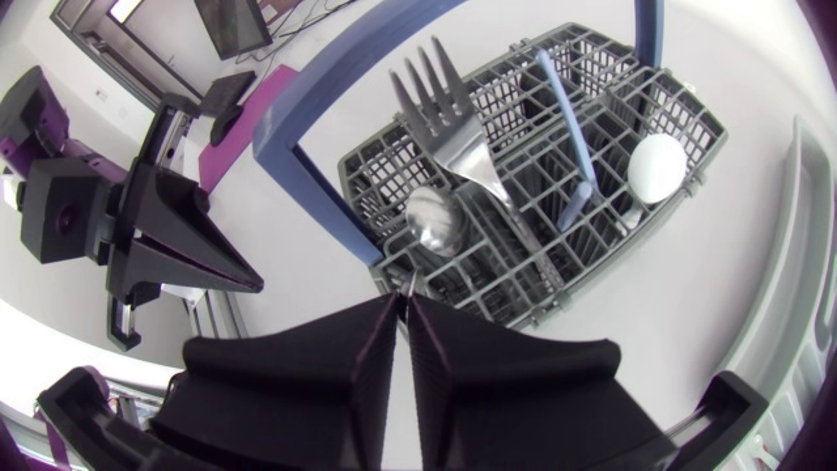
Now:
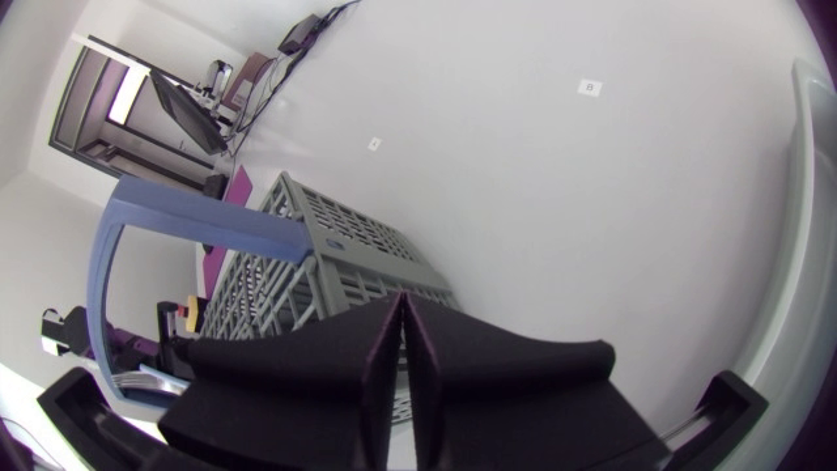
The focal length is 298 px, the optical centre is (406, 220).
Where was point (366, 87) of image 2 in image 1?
[499, 23]
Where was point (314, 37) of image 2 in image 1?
out of view
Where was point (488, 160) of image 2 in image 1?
hidden
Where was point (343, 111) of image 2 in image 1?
[470, 33]
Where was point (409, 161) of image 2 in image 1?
hidden
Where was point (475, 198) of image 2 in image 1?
hidden
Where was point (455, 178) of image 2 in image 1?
hidden
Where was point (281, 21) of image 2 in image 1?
out of view
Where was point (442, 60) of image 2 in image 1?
hidden
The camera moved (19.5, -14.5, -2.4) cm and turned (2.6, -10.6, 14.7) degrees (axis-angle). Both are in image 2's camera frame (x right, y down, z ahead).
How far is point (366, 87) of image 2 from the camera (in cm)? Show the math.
In image 1: (499, 23)
Lens distortion: too large to triangulate
Depth ≈ 40.2 cm
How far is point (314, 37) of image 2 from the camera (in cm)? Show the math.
In image 1: out of view, so can't triangulate
Depth ≈ 75.3 cm
